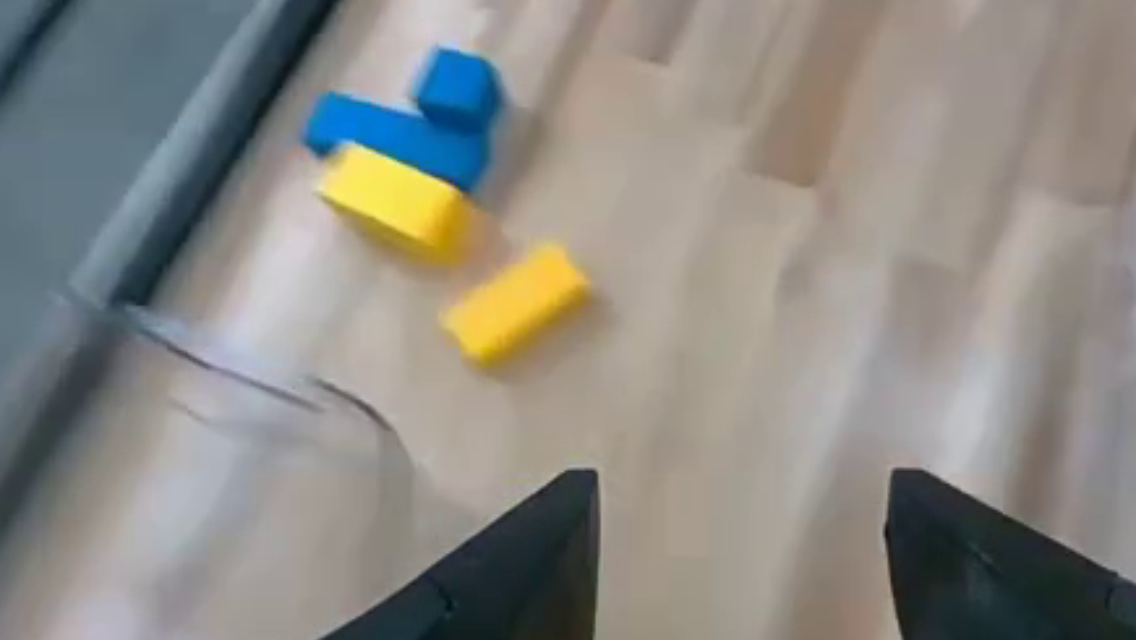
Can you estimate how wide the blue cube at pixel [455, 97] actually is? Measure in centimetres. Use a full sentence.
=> The real width of the blue cube at pixel [455, 97] is roughly 3.7 cm.
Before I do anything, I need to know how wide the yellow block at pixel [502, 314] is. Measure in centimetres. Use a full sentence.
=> From the image, the width of the yellow block at pixel [502, 314] is estimated at 3.2 cm.
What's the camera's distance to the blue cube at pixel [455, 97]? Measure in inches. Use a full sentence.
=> The blue cube at pixel [455, 97] sits 15.5 in from the camera.
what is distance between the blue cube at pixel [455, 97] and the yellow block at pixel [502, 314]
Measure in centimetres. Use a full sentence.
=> A string stretched from the blue cube at pixel [455, 97] to the yellow block at pixel [502, 314] would measure 10.8 cm.
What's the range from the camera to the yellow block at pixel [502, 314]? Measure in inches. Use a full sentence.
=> Along the camera's viewing axis, the yellow block at pixel [502, 314] is 14.5 in out.
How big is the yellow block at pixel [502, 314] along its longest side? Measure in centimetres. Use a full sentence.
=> The real-world length of the yellow block at pixel [502, 314] comes to approximately 5.9 cm.
